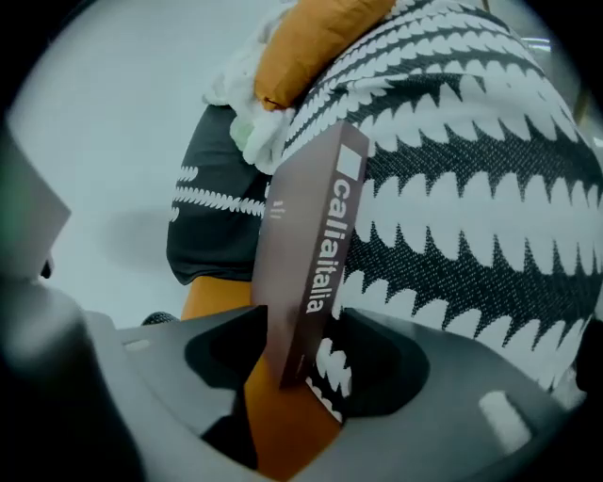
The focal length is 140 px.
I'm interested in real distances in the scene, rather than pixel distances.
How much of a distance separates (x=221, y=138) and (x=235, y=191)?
0.165 m

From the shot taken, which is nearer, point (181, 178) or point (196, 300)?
point (196, 300)

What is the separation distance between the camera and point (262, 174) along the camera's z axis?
38.2cm

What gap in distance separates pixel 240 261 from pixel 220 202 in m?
0.174

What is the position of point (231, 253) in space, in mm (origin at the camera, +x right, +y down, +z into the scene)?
(-207, 45, 377)

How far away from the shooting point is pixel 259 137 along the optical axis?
10.10 inches

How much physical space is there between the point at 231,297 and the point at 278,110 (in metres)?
0.453

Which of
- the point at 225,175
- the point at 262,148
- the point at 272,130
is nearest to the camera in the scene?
the point at 272,130

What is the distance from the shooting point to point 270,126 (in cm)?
24.6

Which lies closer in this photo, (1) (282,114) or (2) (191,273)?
(1) (282,114)

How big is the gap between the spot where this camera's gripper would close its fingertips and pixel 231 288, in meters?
0.302

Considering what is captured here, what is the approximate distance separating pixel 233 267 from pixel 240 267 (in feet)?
0.070

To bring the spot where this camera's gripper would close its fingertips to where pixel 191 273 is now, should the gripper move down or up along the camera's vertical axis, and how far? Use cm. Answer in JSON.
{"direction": "down", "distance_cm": 4.8}

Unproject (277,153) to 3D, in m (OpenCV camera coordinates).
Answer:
(-0.068, -0.210, 0.325)

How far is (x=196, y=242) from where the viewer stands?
34.6cm

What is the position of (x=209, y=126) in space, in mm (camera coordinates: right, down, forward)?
(-283, -332, 314)

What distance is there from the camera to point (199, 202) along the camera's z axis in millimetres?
339

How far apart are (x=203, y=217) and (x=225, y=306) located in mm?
244

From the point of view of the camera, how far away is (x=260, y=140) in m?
0.260

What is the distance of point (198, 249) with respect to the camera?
0.348 metres

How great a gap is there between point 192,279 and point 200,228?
0.479ft

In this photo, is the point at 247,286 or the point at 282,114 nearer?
the point at 282,114

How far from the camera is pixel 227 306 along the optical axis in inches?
11.12

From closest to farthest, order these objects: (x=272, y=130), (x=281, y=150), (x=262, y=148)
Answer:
(x=272, y=130) → (x=262, y=148) → (x=281, y=150)

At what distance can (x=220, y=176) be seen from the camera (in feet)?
1.131

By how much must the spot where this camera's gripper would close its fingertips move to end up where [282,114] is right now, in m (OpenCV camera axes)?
(-0.044, -0.334, 0.157)
